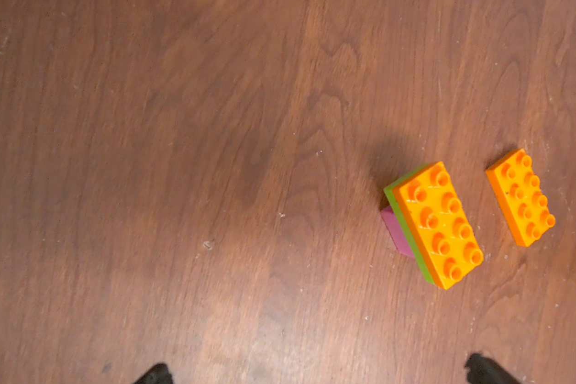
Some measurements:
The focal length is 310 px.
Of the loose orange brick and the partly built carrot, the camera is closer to the partly built carrot.
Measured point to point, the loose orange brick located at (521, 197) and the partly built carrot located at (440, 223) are 9.4 centimeters apart.
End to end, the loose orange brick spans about 6.4 centimeters.
